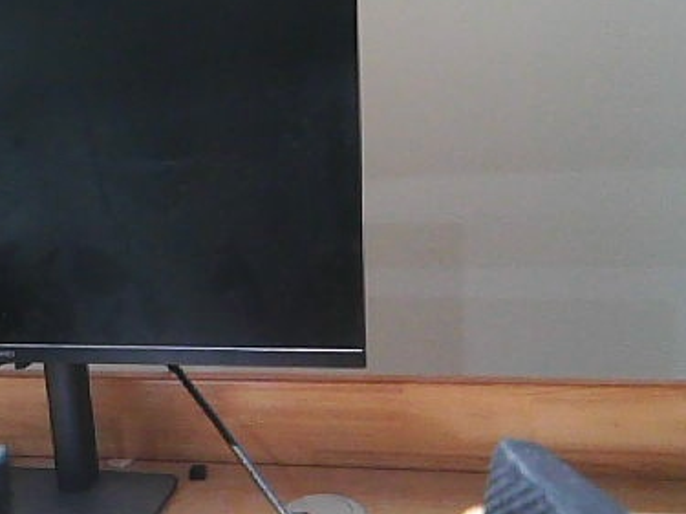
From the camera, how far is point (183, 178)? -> Roughly 60.7 centimeters.
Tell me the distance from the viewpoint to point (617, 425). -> Roughly 78.0 centimeters.
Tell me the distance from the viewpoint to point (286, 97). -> Roughly 58.3 centimeters.
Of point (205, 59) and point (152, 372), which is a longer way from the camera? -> Point (152, 372).
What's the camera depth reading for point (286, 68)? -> Roughly 57.8 centimeters.
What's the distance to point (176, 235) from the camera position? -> Roughly 61.6 centimeters.
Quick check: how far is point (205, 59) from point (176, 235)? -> Roughly 12.0 centimeters.
